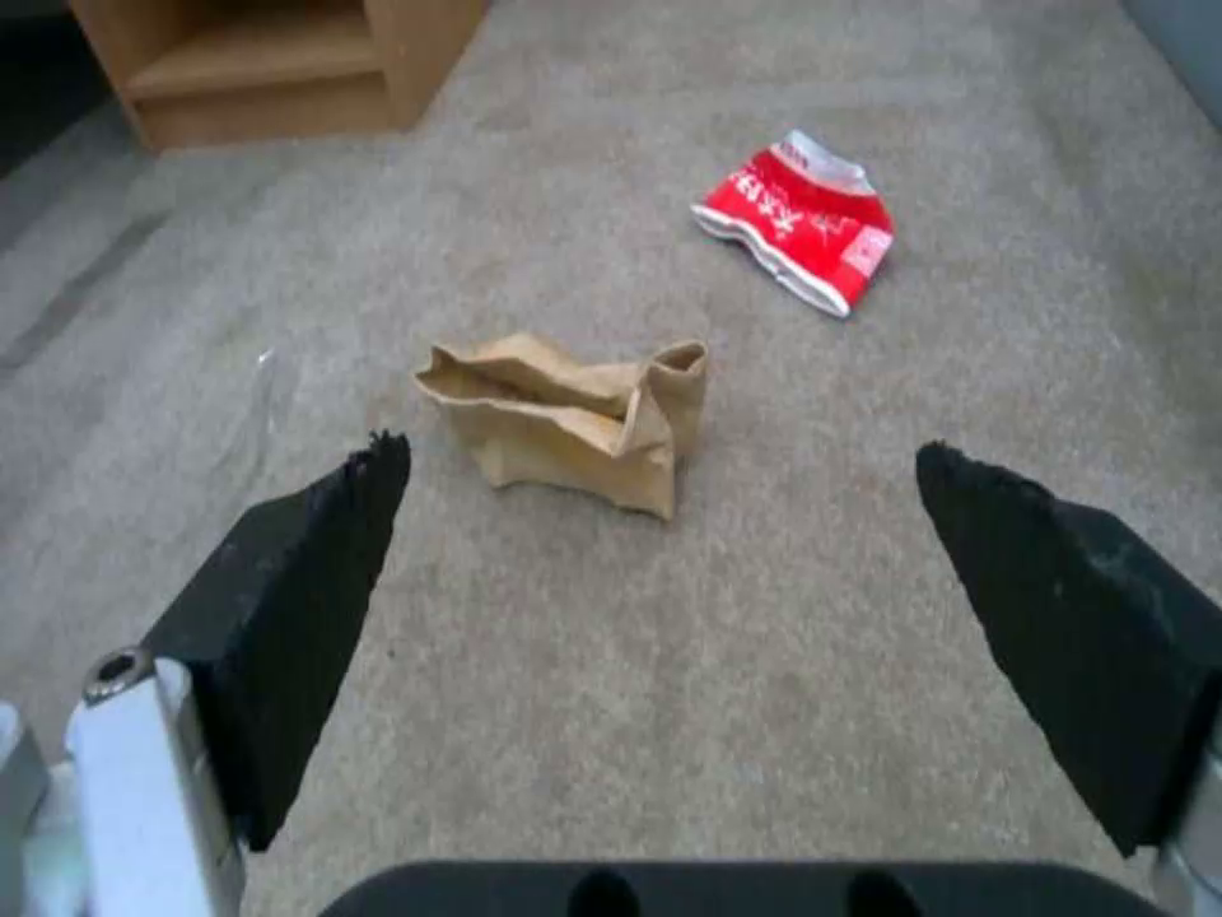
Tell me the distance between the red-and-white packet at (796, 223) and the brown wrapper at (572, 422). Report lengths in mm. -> 280
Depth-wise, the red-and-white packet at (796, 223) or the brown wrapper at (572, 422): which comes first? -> brown wrapper
